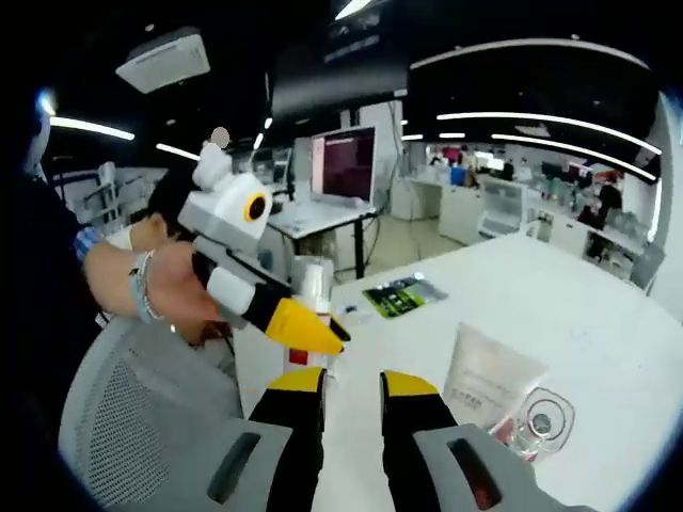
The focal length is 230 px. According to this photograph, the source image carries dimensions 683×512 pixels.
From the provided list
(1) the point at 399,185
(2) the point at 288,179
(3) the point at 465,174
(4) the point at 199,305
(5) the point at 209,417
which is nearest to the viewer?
(4) the point at 199,305

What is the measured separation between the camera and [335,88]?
49.0cm

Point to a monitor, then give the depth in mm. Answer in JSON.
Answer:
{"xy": [347, 165], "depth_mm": 647}

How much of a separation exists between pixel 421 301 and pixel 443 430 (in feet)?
1.345

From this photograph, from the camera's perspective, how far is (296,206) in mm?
750

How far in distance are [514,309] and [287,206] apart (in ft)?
2.483

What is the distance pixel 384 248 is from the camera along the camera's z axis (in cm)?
271.9

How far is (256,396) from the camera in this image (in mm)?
259

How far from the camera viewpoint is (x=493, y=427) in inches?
3.87

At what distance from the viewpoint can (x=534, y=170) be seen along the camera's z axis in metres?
3.435

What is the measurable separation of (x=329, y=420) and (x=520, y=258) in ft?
2.458

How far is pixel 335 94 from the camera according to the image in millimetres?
502

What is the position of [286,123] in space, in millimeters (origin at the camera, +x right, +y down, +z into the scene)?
(-253, -531, 685)

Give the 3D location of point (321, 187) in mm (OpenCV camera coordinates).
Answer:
(-122, -291, 783)

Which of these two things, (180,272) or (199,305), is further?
(199,305)

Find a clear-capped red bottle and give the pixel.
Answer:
(539,421)

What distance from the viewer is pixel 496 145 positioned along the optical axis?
3942 millimetres

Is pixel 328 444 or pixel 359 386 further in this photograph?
pixel 359 386

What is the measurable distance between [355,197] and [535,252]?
0.714 meters

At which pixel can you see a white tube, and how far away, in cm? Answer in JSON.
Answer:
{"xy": [489, 373], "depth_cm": 10.2}

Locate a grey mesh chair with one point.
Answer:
[117,427]
